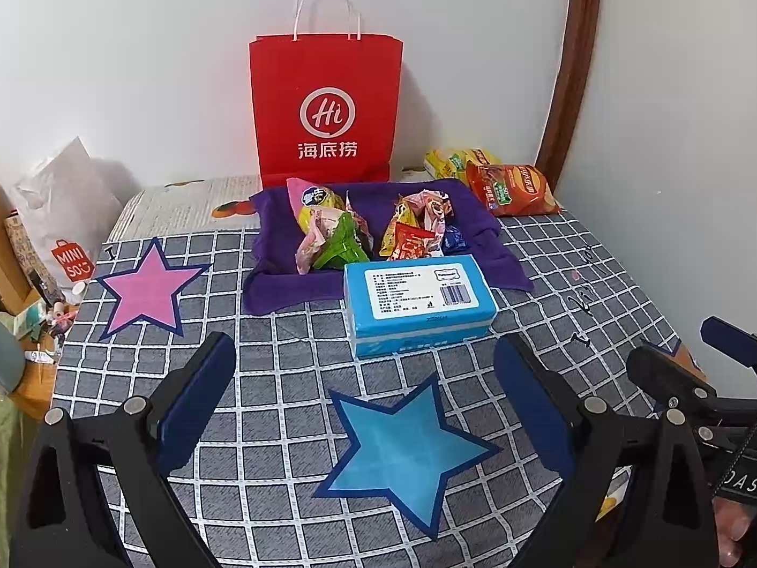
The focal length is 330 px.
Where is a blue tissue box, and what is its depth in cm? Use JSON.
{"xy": [419, 303], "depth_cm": 32.7}
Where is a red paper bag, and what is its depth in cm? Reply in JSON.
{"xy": [323, 92], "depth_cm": 44.9}
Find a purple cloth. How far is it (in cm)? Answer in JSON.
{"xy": [273, 286], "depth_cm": 36.8}
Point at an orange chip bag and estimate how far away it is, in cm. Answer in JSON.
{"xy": [508, 189], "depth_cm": 54.9}
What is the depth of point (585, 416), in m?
0.06
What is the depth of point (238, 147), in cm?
58.6
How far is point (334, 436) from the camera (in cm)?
26.4
